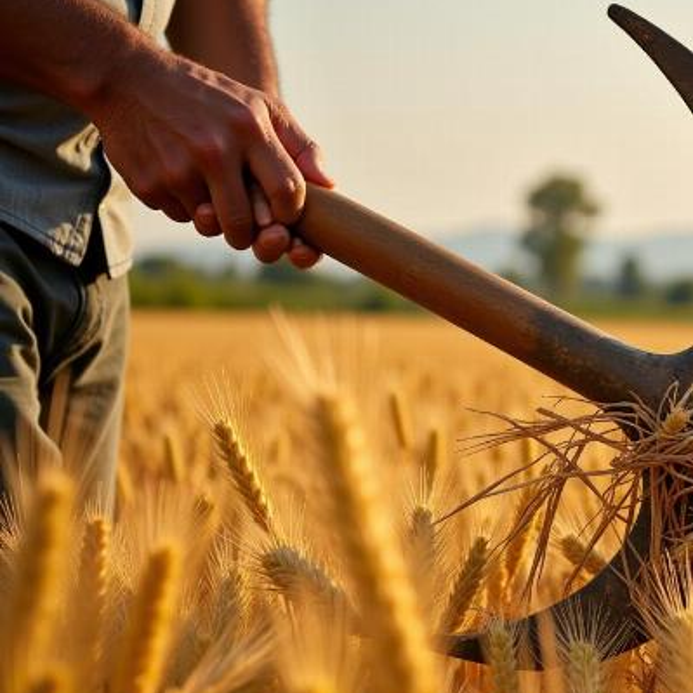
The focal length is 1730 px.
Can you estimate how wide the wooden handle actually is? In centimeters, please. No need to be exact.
3 cm or so.
